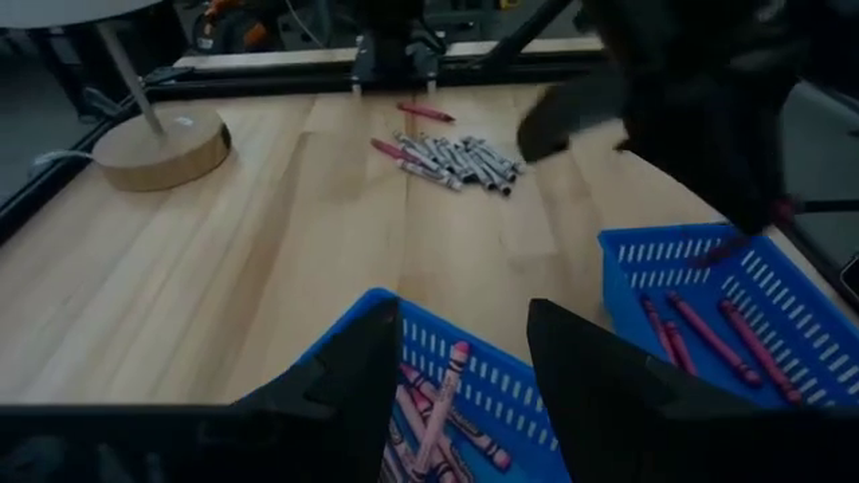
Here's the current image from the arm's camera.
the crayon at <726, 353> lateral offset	18.3 centimeters right
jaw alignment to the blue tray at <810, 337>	21.6 centimeters right, then 8.5 centimeters down
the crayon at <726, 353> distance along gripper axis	14.6 centimeters
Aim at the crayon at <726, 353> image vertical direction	down
